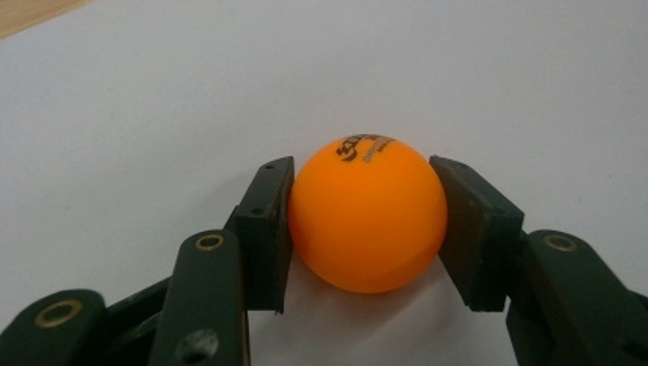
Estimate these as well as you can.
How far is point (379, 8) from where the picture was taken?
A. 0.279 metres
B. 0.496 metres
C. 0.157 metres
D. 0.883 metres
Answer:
C
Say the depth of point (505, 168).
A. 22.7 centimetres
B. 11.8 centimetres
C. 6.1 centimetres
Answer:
B
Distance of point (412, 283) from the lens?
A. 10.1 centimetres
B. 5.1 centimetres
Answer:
A
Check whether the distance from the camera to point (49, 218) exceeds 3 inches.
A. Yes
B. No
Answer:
A
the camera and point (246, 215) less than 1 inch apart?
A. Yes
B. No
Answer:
B
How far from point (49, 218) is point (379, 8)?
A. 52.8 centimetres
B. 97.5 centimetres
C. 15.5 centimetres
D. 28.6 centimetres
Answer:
C
